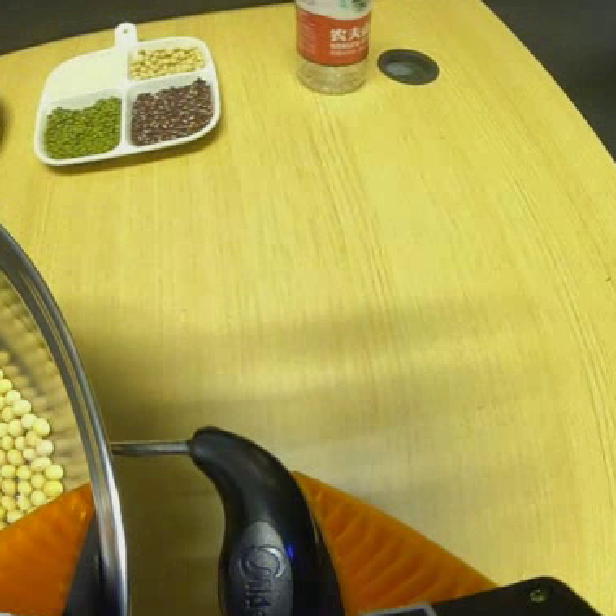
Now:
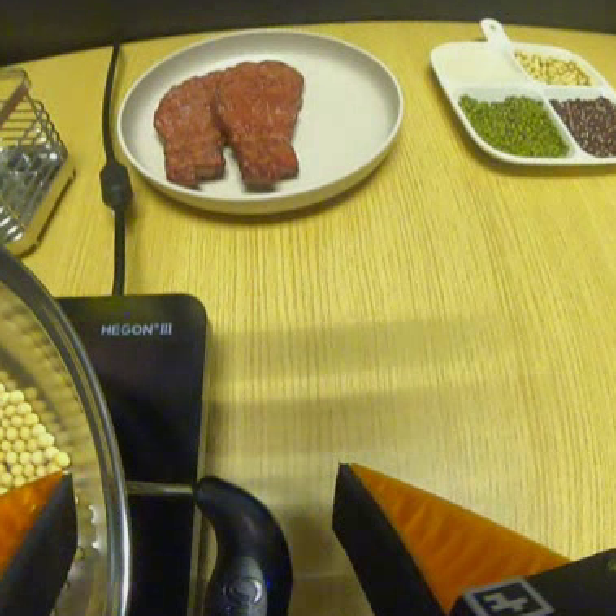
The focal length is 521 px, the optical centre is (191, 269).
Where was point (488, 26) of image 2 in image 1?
[121, 31]
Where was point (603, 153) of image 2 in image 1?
[154, 139]
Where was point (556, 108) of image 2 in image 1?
[139, 101]
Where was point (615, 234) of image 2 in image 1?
[140, 215]
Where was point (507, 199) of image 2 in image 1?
[52, 195]
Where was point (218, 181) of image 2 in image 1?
out of view
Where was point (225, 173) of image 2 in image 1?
out of view
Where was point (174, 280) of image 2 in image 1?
out of view
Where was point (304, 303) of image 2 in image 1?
out of view
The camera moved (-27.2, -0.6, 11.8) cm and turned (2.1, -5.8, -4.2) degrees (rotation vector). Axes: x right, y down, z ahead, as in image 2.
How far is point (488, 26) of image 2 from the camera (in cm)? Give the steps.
In image 1: (121, 31)
Lens distortion: too large to triangulate
Depth ≈ 37.6 cm
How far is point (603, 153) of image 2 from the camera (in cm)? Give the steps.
In image 1: (154, 139)
Lens distortion: too large to triangulate
Depth ≈ 27.7 cm
